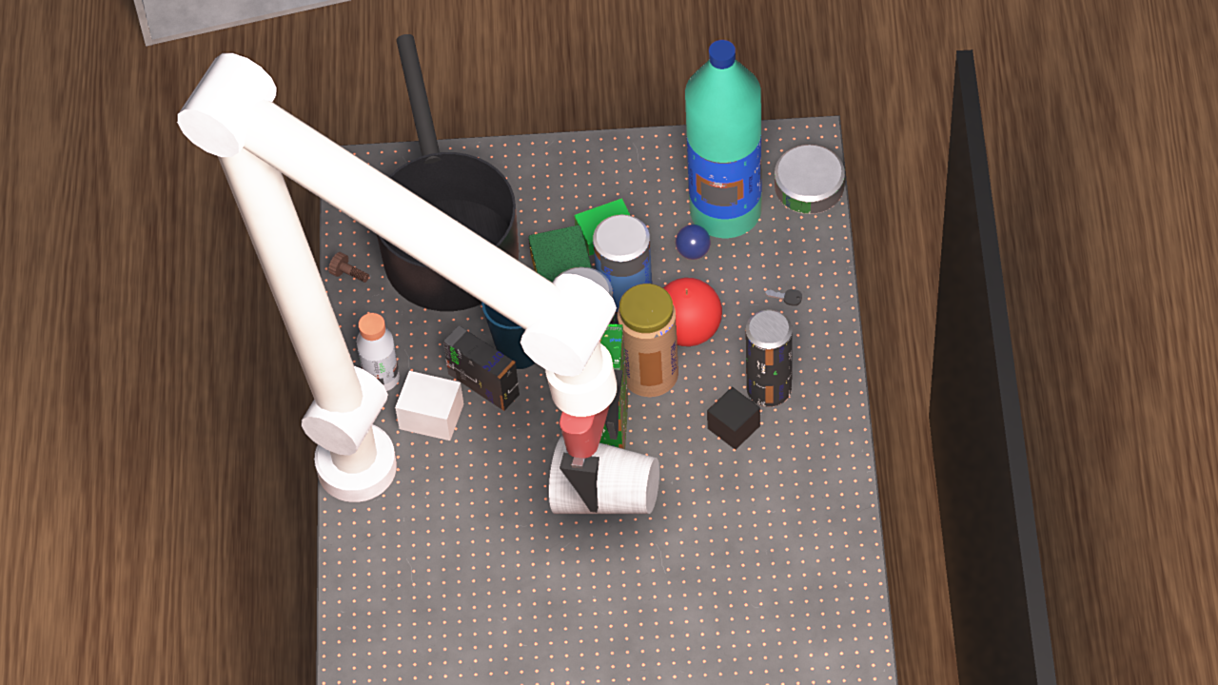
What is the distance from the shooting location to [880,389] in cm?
467.0

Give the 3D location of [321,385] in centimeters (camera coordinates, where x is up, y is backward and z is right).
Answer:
(-4.8, -357.0, -31.8)

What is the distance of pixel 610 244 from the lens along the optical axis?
12.382 feet

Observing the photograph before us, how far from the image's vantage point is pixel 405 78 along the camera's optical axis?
12.913 ft

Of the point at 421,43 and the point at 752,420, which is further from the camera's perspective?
the point at 421,43

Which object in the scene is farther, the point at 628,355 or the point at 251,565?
the point at 251,565

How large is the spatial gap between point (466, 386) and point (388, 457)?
0.484 ft

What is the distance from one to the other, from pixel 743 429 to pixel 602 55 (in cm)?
140.8

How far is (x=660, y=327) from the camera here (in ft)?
12.084

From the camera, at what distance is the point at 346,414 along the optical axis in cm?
361.5

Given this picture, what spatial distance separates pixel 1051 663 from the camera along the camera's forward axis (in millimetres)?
3476

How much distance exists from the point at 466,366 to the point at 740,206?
0.387 m

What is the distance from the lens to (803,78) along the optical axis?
4.983 m

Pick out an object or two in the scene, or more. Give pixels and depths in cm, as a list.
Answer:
- block (429, 405): 375.1 cm

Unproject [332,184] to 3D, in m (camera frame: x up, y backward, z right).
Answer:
(0.157, -3.214, -0.275)

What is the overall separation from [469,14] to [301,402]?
0.748 metres

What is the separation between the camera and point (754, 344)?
12.078ft

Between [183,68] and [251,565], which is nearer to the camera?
[251,565]
